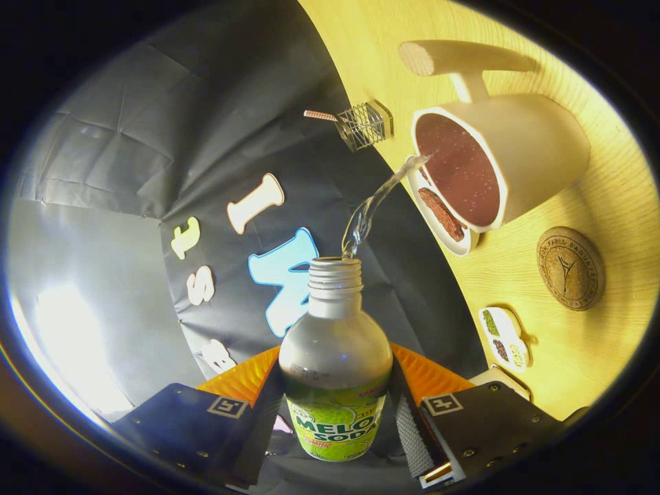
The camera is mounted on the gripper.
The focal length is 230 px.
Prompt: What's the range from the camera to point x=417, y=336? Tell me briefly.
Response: Depth: 53.1 centimetres.

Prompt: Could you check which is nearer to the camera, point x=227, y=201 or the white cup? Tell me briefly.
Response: Closer: the white cup

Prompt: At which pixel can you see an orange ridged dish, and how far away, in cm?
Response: I can't see the orange ridged dish here.

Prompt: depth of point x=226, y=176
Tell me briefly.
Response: The depth is 89.8 centimetres.

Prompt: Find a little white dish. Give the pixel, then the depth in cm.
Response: x=504, y=337, 23.1 centimetres

